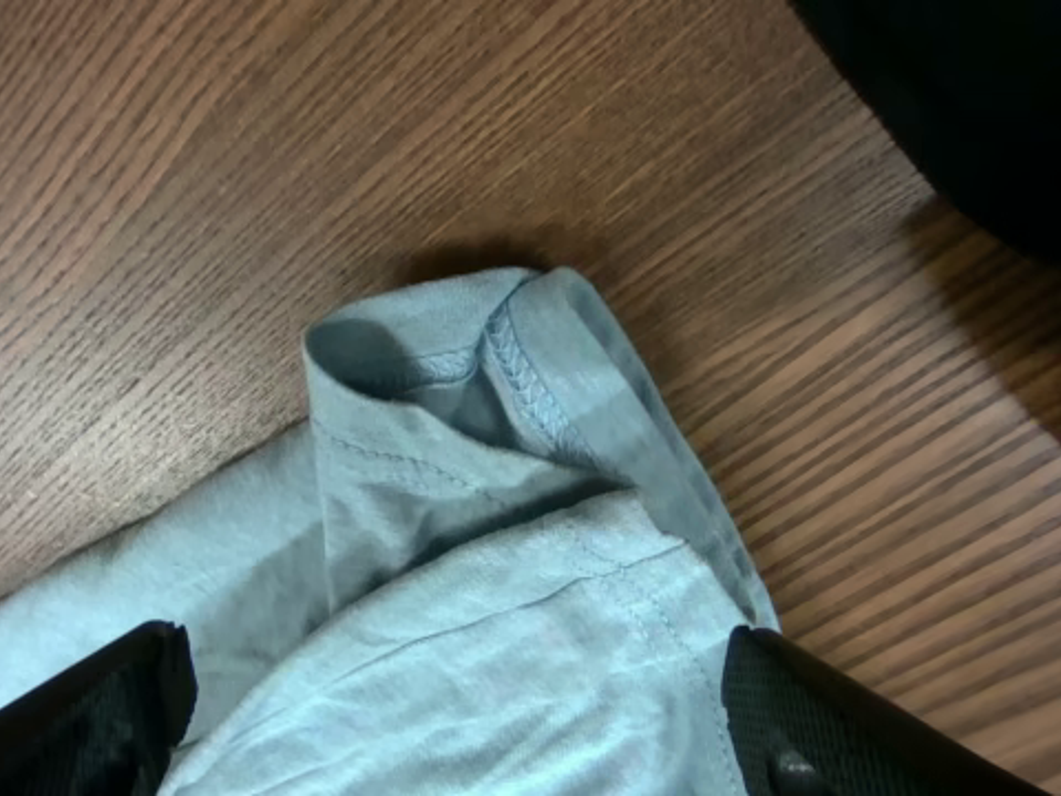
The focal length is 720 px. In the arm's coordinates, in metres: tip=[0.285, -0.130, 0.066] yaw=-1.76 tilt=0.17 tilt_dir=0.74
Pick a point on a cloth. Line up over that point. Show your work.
Cloth: pixel (456, 582)
Going straight down, the gripper lands at: (499, 457)
Gap right in the picture: about -0.009 m
Gap up in the picture: about -0.032 m
Picture right, in the arm's axes = (cos(yaw), sin(yaw)) = (cos(-1.76), sin(-1.76)) = (-0.188, -0.982)
Picture up, in the arm's axes = (-sin(yaw), cos(yaw)) = (0.982, -0.188)
Move = gap right * picture right + gap up * picture up = -0.009 * (-0.188, -0.982) + (-0.032) * (0.982, -0.188) = (-0.030, 0.015) m
New position = tip + move = (0.285, -0.130) + (-0.030, 0.015) = (0.255, -0.115) m
Distance to move = sqrt((-0.030)^2 + 0.015^2) = 0.034 m
Already lined up (within 0.02 m)? 0.034 >= 0.02, so no
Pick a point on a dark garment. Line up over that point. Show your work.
Dark garment: pixel (1017, 87)
Going straight down, the gripper lands at: (499, 457)
Gap right in the picture: about 0.088 m
Gap up in the picture: about 0.076 m
Picture right, in the arm's axes = (cos(yaw), sin(yaw)) = (cos(-1.76), sin(-1.76)) = (-0.188, -0.982)
Picture up, in the arm's axes = (-sin(yaw), cos(yaw)) = (0.982, -0.188)
Move = gap right * picture right + gap up * picture up = 0.088 * (-0.188, -0.982) + 0.076 * (0.982, -0.188) = (0.058, -0.101) m
New position = tip + move = (0.285, -0.130) + (0.058, -0.101) = (0.343, -0.231) m
Distance to move = sqrt(0.058^2 + (-0.101)^2) = 0.116 m
Already lined up (within 0.02 m)? 0.116 >= 0.02, so no
